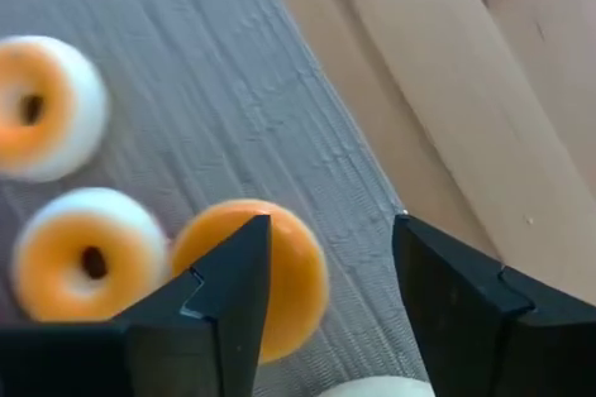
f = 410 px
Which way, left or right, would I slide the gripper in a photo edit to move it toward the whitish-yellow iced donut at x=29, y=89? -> Left.
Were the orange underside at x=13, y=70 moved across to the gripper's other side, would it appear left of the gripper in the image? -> No.
